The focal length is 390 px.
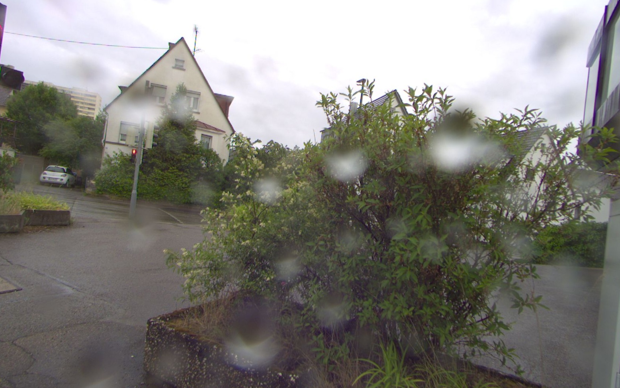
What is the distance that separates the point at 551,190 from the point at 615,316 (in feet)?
17.2

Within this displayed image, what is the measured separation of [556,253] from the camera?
2.25 m

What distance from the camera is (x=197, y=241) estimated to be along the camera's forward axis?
912cm

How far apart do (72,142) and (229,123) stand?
11714 millimetres

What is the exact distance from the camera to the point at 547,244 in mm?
2601

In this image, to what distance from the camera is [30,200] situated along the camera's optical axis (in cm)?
809

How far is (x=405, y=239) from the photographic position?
2.12 meters

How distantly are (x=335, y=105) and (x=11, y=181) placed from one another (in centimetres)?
835

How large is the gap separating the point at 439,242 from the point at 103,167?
27.8 m

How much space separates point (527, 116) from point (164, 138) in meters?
24.2

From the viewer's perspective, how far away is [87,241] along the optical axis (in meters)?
7.28

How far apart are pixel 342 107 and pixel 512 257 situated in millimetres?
1339

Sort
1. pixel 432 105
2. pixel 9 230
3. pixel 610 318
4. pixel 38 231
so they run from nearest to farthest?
pixel 432 105, pixel 610 318, pixel 9 230, pixel 38 231

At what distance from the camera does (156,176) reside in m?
24.0

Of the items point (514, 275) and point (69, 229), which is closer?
point (514, 275)

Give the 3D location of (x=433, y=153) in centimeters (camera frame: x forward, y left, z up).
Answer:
(201, -63, 20)

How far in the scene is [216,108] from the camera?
28.0m

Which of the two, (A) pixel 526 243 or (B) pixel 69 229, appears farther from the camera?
(B) pixel 69 229

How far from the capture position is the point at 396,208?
2.22 meters

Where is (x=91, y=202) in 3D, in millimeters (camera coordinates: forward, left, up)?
(18769, 10552, -405)

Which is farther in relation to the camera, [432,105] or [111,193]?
[111,193]

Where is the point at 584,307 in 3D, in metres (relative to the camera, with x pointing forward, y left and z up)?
(6.24, -4.31, -1.72)

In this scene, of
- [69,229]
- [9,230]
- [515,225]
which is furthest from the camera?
[69,229]
